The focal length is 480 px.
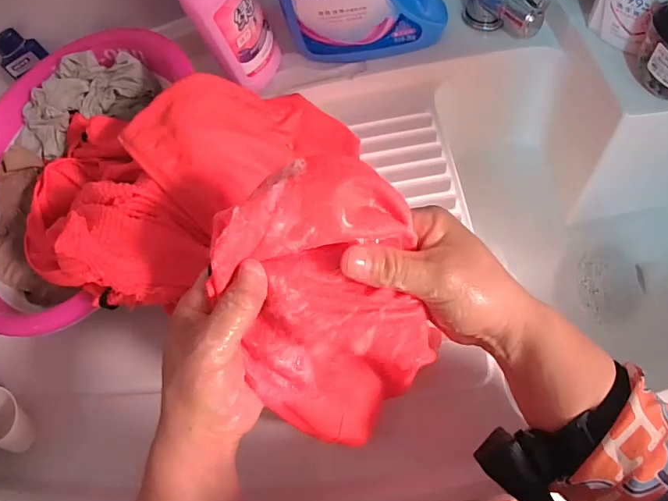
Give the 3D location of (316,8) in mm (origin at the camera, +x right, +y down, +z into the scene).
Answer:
(-11, -248, 447)

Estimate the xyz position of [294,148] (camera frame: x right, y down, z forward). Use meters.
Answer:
(-0.039, -0.107, 0.491)

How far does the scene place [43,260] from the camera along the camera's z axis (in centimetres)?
39.0

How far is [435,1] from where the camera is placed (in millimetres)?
463

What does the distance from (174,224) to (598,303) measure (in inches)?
20.78

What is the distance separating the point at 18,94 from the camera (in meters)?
0.486

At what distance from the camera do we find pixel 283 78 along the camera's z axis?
528 mm

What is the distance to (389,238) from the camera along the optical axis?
0.268 meters

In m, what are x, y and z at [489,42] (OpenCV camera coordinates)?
(0.200, -0.256, 0.535)

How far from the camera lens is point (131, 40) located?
455 millimetres

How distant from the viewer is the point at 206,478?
0.846 ft

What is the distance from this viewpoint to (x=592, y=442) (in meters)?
0.249

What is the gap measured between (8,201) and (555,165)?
2.266ft

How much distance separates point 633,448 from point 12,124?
70.7 cm

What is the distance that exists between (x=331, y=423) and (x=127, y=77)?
0.416 metres

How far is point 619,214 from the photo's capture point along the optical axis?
0.557 meters

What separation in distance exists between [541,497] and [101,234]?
1.206ft
